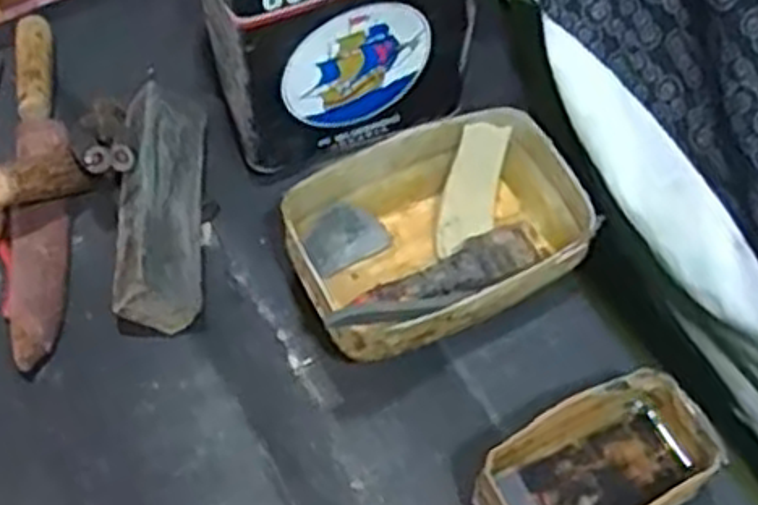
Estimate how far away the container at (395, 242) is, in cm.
64.2
